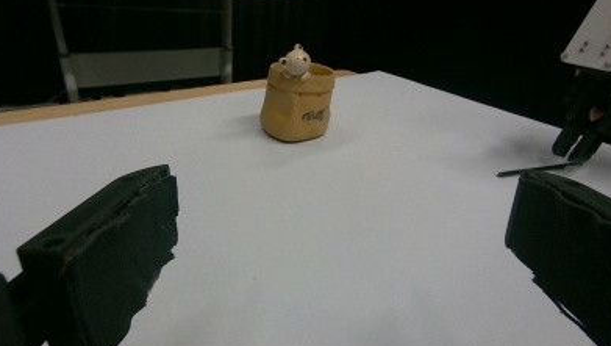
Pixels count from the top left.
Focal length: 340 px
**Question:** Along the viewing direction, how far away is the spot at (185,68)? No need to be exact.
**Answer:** 1742 millimeters

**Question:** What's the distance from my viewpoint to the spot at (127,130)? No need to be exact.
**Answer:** 373 millimeters

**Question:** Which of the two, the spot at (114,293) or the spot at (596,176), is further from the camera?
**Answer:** the spot at (596,176)

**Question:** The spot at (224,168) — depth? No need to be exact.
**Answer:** 329 millimeters

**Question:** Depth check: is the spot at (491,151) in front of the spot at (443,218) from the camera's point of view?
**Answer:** no

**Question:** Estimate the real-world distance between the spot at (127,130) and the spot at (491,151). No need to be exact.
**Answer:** 446 millimeters

